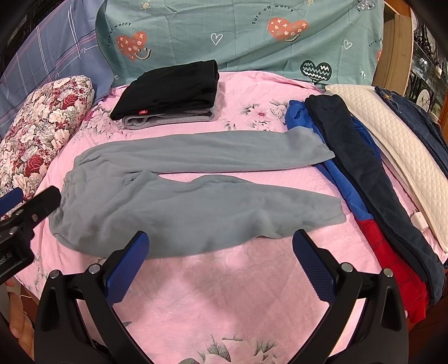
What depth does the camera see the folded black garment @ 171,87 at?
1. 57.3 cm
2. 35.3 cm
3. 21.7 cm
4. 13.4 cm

2.

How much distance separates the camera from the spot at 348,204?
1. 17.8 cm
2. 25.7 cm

2.

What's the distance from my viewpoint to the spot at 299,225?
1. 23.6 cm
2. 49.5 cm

1.

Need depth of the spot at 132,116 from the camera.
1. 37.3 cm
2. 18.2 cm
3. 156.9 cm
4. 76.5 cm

1.

